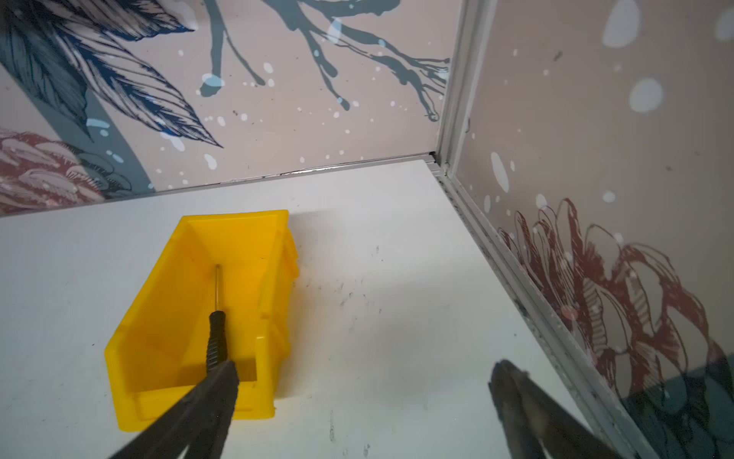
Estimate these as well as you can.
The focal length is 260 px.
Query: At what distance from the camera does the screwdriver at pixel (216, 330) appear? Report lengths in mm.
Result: Roughly 267 mm
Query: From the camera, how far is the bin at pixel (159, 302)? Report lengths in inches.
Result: Roughly 9.2 in
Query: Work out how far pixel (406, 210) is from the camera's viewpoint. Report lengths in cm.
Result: Roughly 40.5 cm
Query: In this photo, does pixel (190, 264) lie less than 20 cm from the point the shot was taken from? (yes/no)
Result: No
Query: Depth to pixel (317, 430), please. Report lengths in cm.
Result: Roughly 22.2 cm
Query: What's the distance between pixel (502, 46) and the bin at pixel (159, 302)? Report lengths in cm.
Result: Roughly 49.3 cm
